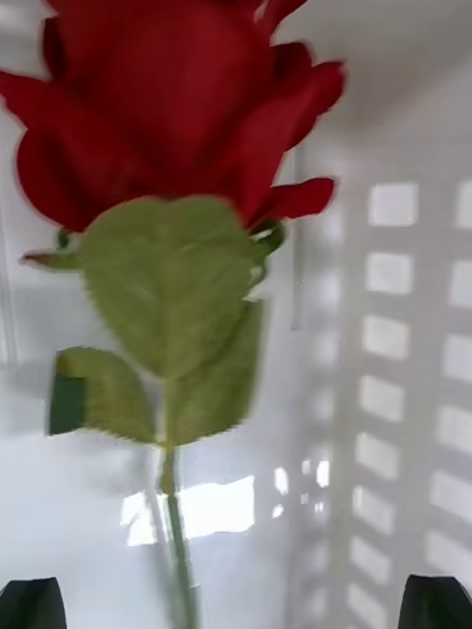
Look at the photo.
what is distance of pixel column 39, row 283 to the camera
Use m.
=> 0.157
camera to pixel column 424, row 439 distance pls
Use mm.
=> 197
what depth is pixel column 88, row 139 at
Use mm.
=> 118
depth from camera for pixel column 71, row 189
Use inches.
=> 5.4
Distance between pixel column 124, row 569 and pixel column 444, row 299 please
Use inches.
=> 6.0
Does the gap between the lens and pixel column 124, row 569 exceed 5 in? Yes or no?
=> yes
